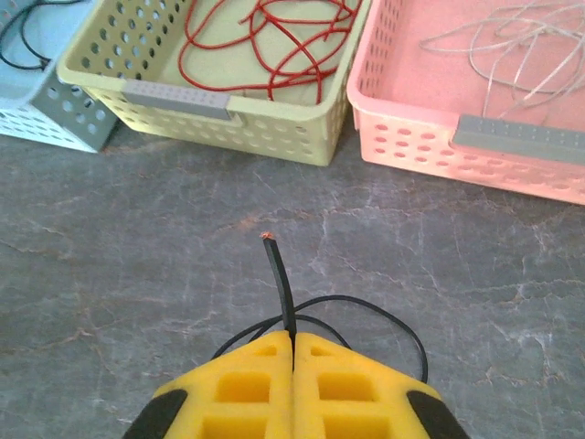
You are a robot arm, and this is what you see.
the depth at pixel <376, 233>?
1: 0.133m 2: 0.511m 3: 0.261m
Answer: 3
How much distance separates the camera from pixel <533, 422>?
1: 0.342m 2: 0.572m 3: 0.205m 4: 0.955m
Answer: 3
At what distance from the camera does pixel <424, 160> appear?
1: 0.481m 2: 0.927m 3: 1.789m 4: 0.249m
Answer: 4
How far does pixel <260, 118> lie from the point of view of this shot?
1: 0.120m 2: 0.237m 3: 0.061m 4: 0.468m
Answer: 2
